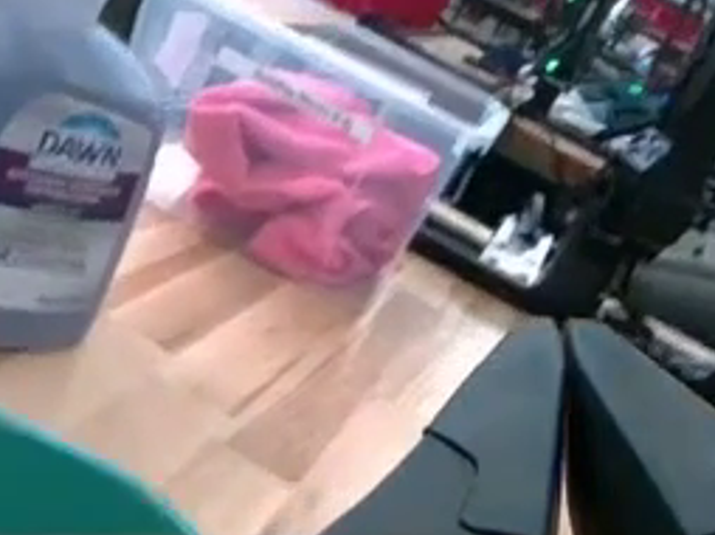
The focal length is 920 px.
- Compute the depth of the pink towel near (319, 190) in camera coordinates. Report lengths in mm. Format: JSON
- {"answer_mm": 605}
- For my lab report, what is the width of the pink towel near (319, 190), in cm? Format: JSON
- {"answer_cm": 16.5}
